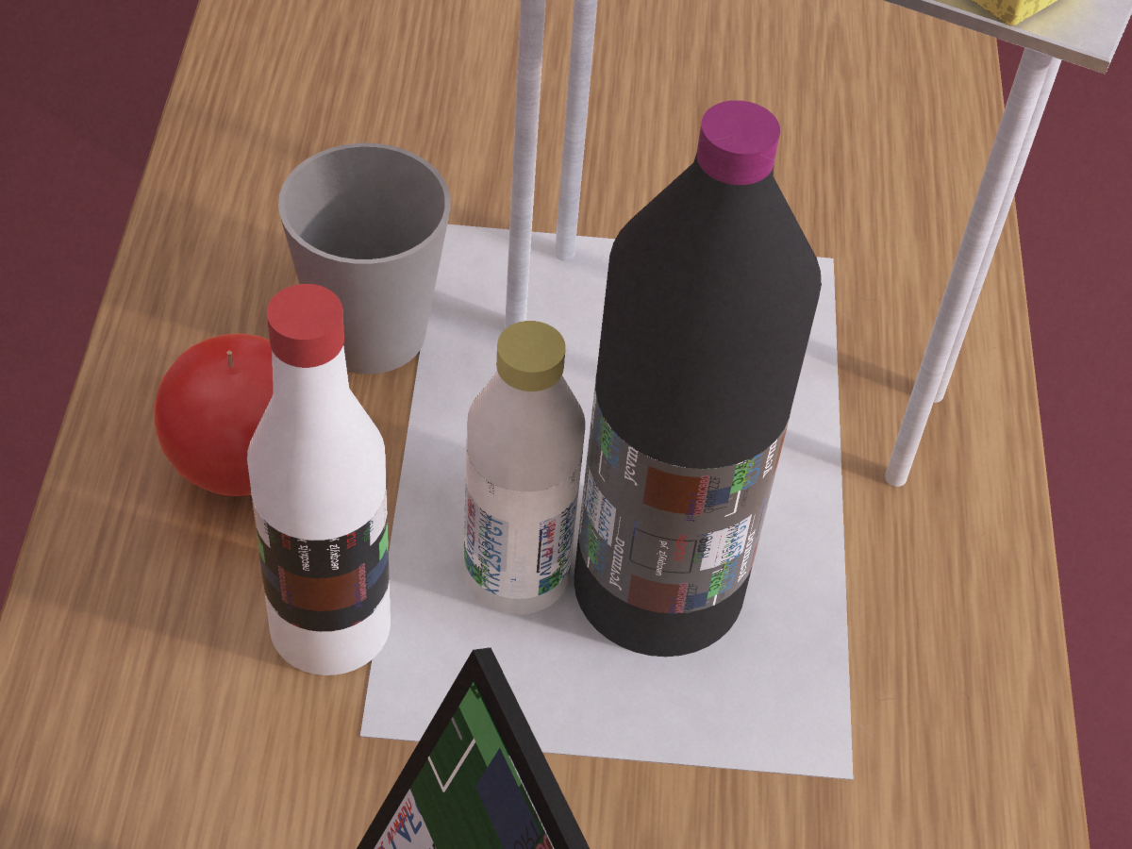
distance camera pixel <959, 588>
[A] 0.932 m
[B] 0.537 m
A
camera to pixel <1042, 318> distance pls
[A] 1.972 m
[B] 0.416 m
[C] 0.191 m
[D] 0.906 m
A
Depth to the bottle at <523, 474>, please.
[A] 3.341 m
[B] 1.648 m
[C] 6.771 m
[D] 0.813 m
D
